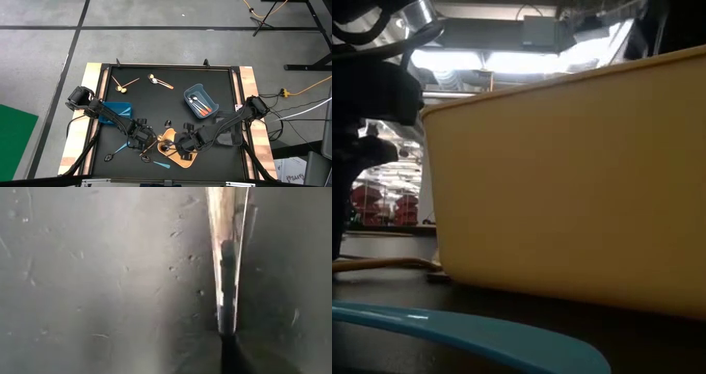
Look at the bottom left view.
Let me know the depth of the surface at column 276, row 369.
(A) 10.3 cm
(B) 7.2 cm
(B)
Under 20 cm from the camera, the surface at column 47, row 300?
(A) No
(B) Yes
(B)
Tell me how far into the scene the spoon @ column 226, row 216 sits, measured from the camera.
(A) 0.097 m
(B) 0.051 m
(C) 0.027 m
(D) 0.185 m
(A)
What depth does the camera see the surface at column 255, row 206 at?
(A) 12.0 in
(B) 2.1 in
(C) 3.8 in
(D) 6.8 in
(C)
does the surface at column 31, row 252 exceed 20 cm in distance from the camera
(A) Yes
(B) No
(B)
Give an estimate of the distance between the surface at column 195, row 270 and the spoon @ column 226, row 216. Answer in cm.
1.9 cm.
